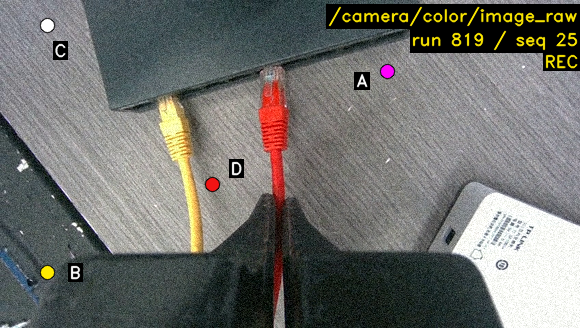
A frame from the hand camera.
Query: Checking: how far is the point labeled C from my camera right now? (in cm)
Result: 18.1 centimeters.
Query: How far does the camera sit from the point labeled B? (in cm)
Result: 20.1 centimeters.
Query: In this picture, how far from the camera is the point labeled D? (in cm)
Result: 17.5 centimeters.
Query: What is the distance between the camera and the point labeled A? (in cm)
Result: 15.3 centimeters.
